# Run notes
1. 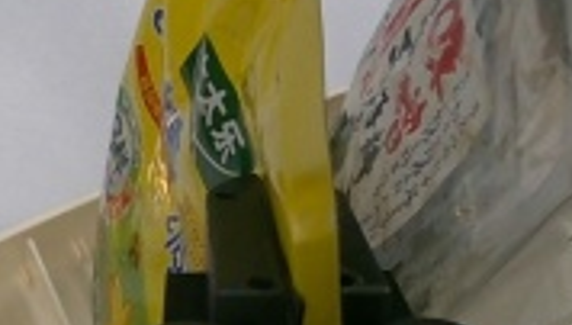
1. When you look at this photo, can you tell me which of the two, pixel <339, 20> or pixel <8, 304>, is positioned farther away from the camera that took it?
pixel <339, 20>
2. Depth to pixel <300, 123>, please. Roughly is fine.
It's about 3 inches away.
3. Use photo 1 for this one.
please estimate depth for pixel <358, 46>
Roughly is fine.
17 inches from the camera.
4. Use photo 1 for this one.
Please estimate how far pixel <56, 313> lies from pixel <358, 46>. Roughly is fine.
Straight line: 9 inches.
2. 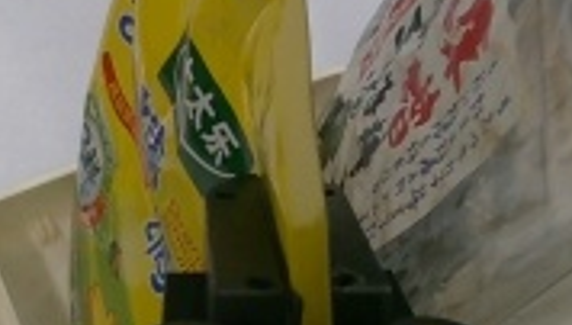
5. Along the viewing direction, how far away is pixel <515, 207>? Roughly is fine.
Somewhere near 6 inches.
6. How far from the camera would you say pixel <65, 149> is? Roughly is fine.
Somewhere near 12 inches.
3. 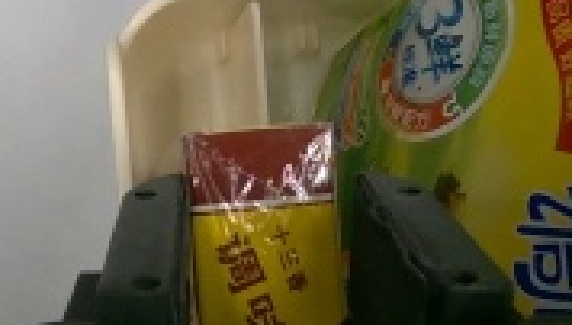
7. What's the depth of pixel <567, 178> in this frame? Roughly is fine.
The depth is 5 inches.
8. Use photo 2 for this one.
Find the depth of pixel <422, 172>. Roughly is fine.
7 inches, roughly.
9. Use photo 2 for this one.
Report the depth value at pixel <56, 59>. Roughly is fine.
Approximately 13 inches.
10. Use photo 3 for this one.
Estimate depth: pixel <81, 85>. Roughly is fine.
Approximately 9 inches.
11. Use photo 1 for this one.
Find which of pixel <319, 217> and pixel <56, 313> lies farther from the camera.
That would be pixel <56, 313>.
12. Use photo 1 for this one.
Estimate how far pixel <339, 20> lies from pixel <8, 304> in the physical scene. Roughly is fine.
About 10 inches, straight-line.
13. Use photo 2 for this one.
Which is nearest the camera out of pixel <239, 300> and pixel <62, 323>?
Pixel <239, 300>, I think.
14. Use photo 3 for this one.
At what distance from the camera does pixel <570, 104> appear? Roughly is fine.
5 inches, roughly.
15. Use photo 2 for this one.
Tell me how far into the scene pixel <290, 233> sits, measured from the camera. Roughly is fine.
Roughly 3 inches.
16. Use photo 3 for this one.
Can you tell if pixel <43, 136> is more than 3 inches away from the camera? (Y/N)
Y
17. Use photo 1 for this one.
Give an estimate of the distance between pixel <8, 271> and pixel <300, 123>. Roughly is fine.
About 9 inches.
